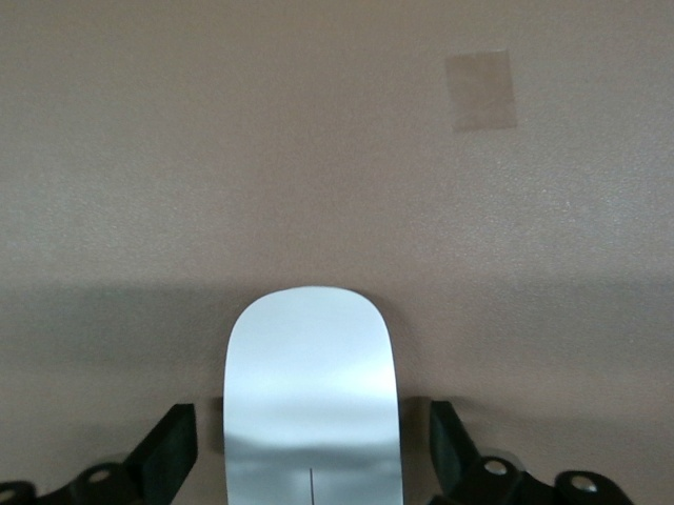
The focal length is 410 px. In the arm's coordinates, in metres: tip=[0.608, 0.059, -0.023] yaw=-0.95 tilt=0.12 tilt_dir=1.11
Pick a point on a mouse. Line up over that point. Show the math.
Mouse: at (313, 395)
Spot straight below the gripper: (314, 411)
Error right in the picture ≈ 0.002 m
Error up in the picture ≈ 0.015 m
Picture right, in the arm's axes = (cos(yaw), sin(yaw)) = (cos(-0.95), sin(-0.95)) = (0.582, -0.813)
Picture up, in the arm's axes = (-sin(yaw), cos(yaw)) = (0.813, 0.582)
Move = error right · picture right + error up · picture up = 0.002 · (0.582, -0.813) + 0.015 · (0.813, 0.582) = (0.013, 0.007) m
Goal = tip + move = (0.608, 0.059) + (0.013, 0.007) = (0.621, 0.066) m
Distance to move = √(0.013² + 0.007²) = 0.015 m
Lined up before the move (within 0.02 m)? 0.015 < 0.02, so yes
